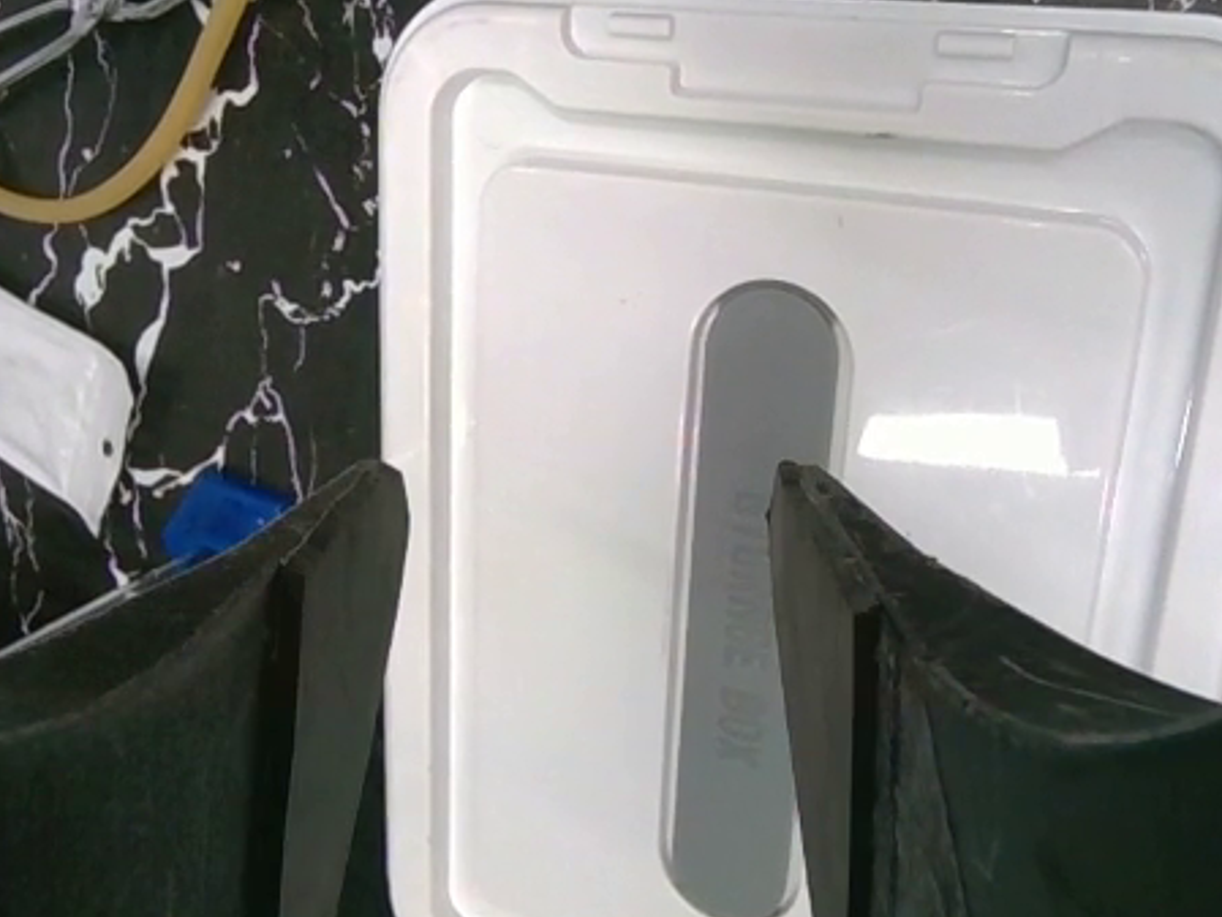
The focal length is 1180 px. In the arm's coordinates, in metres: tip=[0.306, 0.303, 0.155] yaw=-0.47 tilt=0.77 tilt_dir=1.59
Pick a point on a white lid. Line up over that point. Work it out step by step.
White lid: pixel (915, 243)
Spot straight below the gripper: (833, 319)
Gap right in the image ≈ 0.018 m
Gap up in the image ≈ 0.018 m
Image right, in the arm's axes = (cos(yaw), sin(yaw)) = (cos(-0.47), sin(-0.47)) = (0.892, -0.453)
Image up, in the arm's axes = (-sin(yaw), cos(yaw)) = (0.453, 0.892)
Move = gap right · image right + gap up · image up = 0.018 · (0.892, -0.453) + 0.018 · (0.453, 0.892) = (0.024, 0.008) m
New position = tip + move = (0.306, 0.303) + (0.024, 0.008) = (0.330, 0.311) m
Distance to move = √(0.024² + 0.008²) = 0.025 m
Lined up before the move (within 0.02 m)? 0.025 ≥ 0.02, so no
